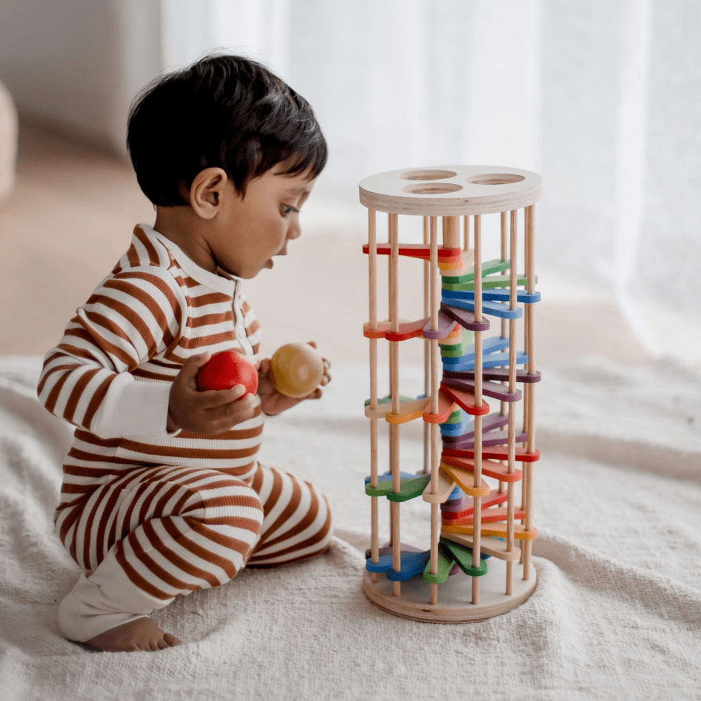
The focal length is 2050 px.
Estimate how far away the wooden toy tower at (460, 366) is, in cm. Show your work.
Opposite edges: (449, 167), (449, 622)
Actual size ≈ 36.9 cm
Size in the image = 622 - 167 = 455 px
Distance from the camera = focal length * actual size / size in the image = 2050 * 36.9 / 455 = 166.3 cm
